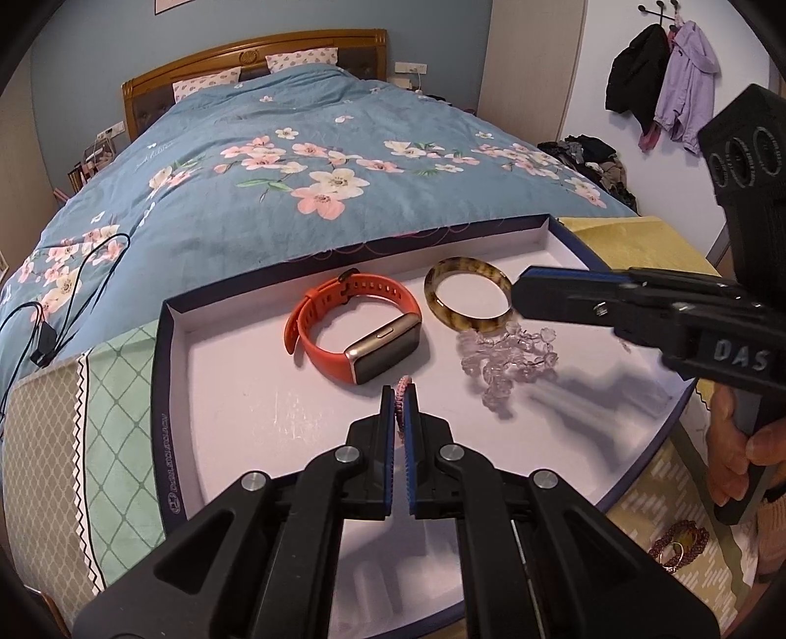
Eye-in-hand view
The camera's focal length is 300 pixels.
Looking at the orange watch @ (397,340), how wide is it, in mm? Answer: 65 millimeters
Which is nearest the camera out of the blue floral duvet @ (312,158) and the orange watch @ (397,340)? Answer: the orange watch
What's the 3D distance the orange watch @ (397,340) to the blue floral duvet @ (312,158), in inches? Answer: 19.0 inches
